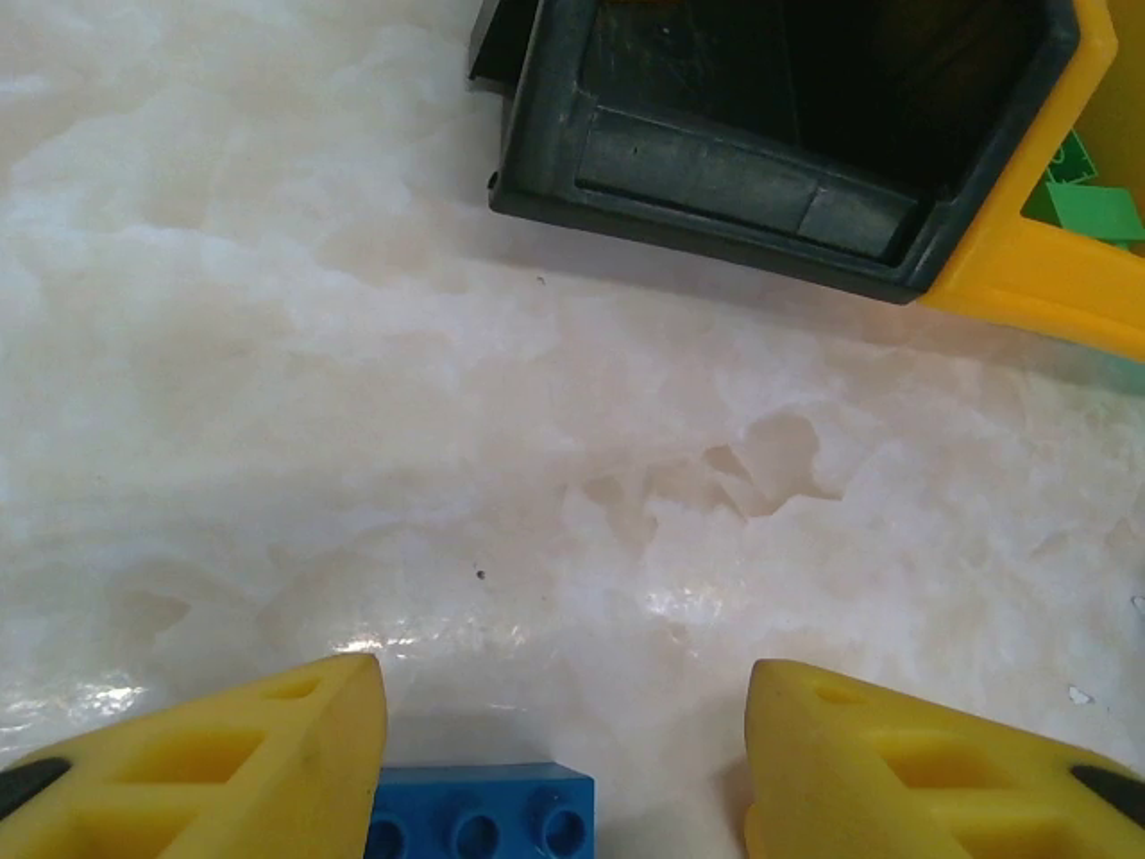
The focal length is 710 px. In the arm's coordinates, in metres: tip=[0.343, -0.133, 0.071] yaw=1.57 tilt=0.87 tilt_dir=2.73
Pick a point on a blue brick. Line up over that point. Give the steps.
Blue brick: pixel (530, 809)
Spot straight below the gripper: (446, 684)
Error right in the picture ~ 0.011 m
Error up in the picture ~ -0.021 m
Picture right, in the arm's axes = (cos(yaw), sin(yaw)) = (cos(1.57), sin(1.57)) = (0.001, 1.000)
Picture up, in the arm's axes = (-sin(yaw), cos(yaw)) = (-1.000, 0.001)
Move = error right * picture right + error up * picture up = 0.011 * (0.001, 1.000) + (-0.021) * (-1.000, 0.001) = (0.021, 0.011) m
Target = tip + move = (0.343, -0.133) + (0.021, 0.011) = (0.364, -0.122) m
Distance to move = sqrt(0.021**2 + 0.011**2) = 0.024 m
Lined up to begin with (within 0.02 m)? 0.024 >= 0.02, so no
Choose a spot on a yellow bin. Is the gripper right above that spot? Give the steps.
Yellow bin: pixel (1024, 272)
Spot straight below the gripper: (446, 684)
Error right in the picture ~ 0.145 m
Error up in the picture ~ 0.107 m
Picture right, in the arm's axes = (cos(yaw), sin(yaw)) = (cos(1.57), sin(1.57)) = (0.001, 1.000)
Picture up, in the arm's axes = (-sin(yaw), cos(yaw)) = (-1.000, 0.001)
Move = error right * picture right + error up * picture up = 0.145 * (0.001, 1.000) + 0.107 * (-1.000, 0.001) = (-0.107, 0.145) m
Target = tip + move = (0.343, -0.133) + (-0.107, 0.145) = (0.236, 0.012) m
Distance to move = sqrt((-0.107)**2 + 0.145**2) = 0.180 m
Lined up (within 0.02 m)? 0.180 >= 0.02, so no
